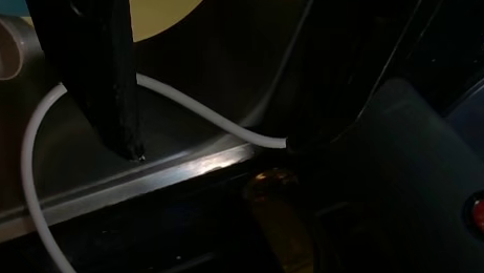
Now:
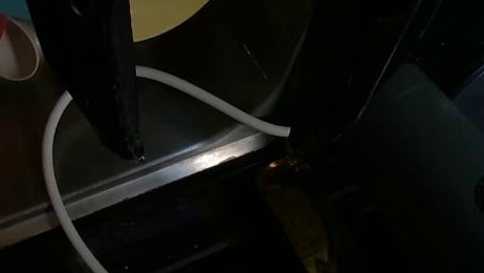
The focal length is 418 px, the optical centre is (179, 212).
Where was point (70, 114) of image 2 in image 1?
[54, 116]
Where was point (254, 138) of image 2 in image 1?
[241, 148]
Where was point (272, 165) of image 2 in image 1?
[260, 177]
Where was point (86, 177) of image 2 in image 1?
[65, 182]
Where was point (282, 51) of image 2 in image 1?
[270, 60]
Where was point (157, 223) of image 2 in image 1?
[139, 231]
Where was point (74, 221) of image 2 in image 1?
[51, 226]
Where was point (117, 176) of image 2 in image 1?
[98, 182]
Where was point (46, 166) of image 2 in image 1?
[24, 168]
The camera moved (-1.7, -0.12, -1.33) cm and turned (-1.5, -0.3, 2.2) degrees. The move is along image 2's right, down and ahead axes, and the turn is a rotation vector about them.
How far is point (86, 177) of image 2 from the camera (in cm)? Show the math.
In image 1: (65, 182)
Lens distortion: small
Without the rotation = (65, 182) rotated by (1.5, 0.3, -2.2) degrees = (66, 175)
Shift in x = 66 - 86 = -20 px
Pixels from centre = 66 - 179 = -113 px
Depth = (focal length · move right - pixels from centre · move ahead) / shift = (418 · (-1.7) - (-113) · (-1.33)) / (-20) = (-710.6 - 150.29) / (-20) = -860.89 / (-20) = 43.0 cm
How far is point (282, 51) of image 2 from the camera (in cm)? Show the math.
In image 1: (270, 60)
Lens distortion: small
Without the rotation = (270, 60) rotated by (1.5, 0.3, -2.2) degrees = (267, 44)
Shift in x = 267 - 282 = -15 px
Pixels from centre = 267 - 179 = 88 px
Depth = (focal length · move right - pixels from centre · move ahead) / shift = (418 · (-1.7) - 88 · (-1.33)) / (-15) = (-710.6 - (-117.04)) / (-15) = -593.56 / (-15) = 39.6 cm
